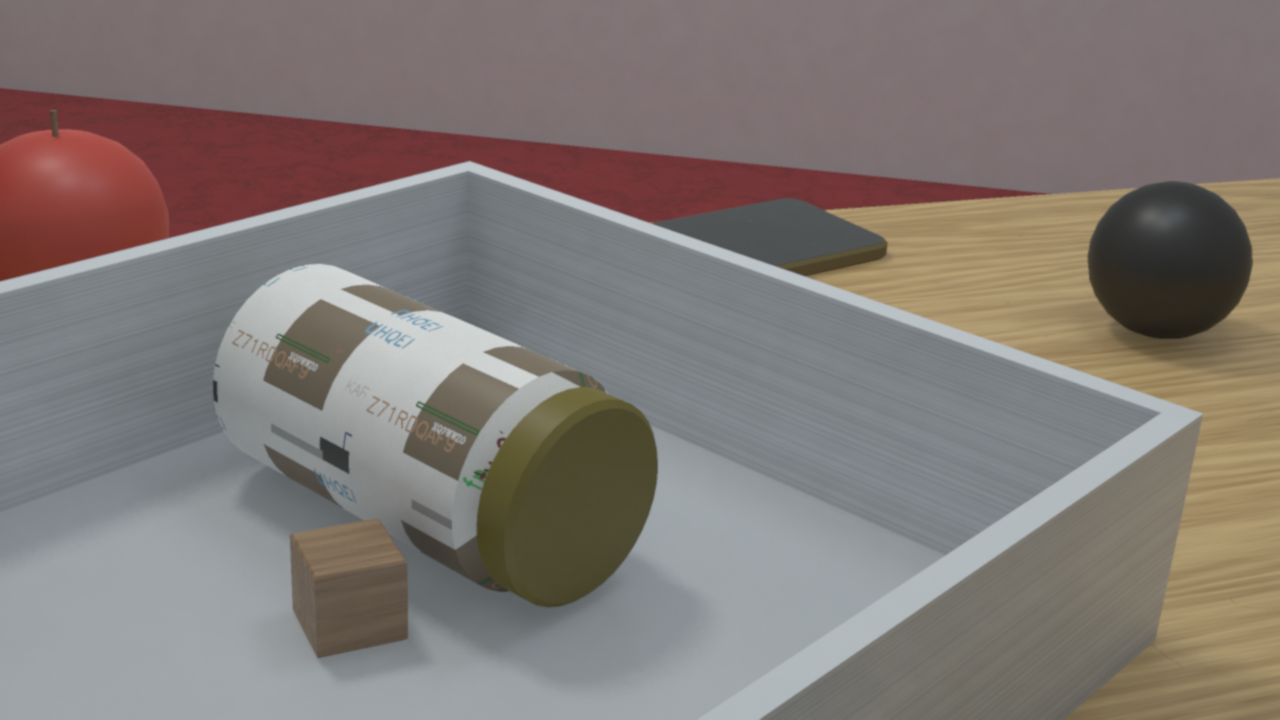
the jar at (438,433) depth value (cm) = 46
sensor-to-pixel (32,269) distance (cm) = 62
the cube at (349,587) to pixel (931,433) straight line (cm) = 19
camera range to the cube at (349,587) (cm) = 45
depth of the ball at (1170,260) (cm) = 67
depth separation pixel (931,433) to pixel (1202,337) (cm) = 20
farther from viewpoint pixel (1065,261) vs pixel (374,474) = pixel (1065,261)
